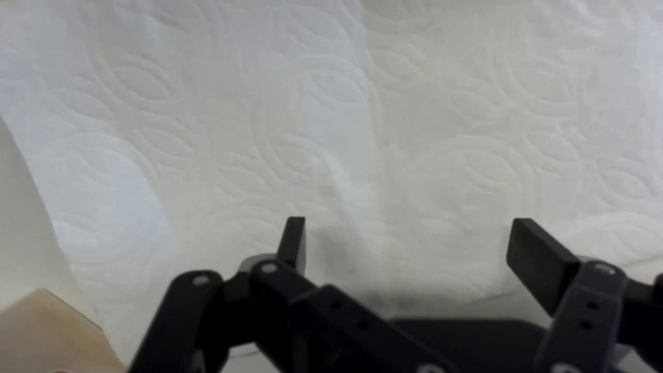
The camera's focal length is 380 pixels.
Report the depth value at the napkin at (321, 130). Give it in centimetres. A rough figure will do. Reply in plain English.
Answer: The camera is separated from the napkin at (321, 130) by 16 centimetres.
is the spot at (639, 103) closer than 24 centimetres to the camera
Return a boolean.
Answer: True
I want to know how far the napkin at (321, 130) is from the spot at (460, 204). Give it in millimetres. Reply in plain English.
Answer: As the crow flies, the napkin at (321, 130) to the spot at (460, 204) is 70 millimetres.
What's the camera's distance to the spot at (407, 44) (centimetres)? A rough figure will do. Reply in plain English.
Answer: Along the camera's viewing axis, the spot at (407, 44) is 15 centimetres out.
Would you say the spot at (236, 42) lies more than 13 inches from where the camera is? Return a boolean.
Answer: False
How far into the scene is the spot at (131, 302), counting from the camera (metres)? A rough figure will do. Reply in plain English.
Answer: Seen from the camera, the spot at (131, 302) lies at a depth of 0.18 metres.
